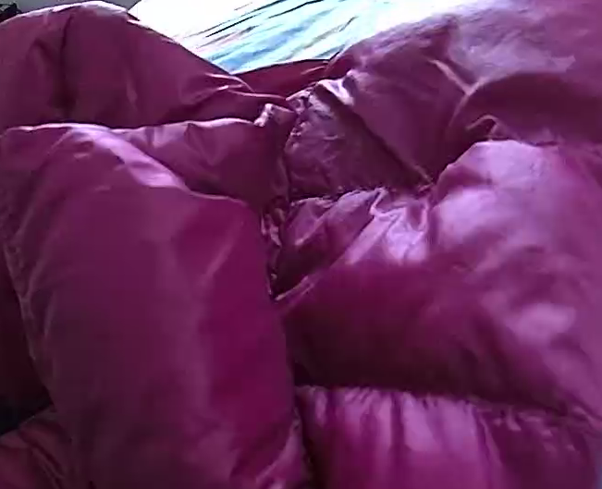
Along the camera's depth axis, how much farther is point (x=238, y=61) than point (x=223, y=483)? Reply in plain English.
36.4 cm behind.
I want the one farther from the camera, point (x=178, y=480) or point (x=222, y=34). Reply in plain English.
It's point (x=222, y=34).
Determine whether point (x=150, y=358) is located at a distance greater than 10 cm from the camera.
no
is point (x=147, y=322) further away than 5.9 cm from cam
yes
